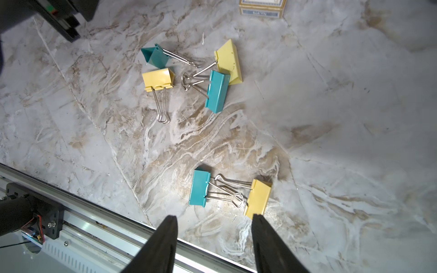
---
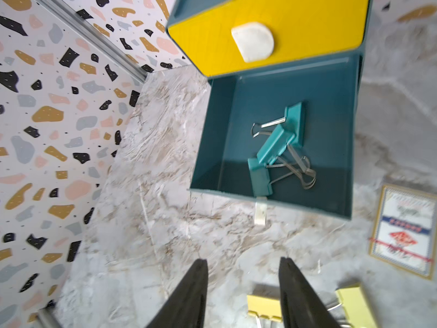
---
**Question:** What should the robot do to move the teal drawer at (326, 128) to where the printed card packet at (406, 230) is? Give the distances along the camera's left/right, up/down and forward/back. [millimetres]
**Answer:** right by 85 millimeters, down by 117 millimeters, back by 20 millimeters

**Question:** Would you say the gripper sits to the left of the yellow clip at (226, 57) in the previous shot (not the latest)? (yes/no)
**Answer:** yes

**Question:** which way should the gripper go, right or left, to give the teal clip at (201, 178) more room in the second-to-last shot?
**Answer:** right

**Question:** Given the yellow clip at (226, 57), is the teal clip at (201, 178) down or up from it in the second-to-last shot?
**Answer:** down

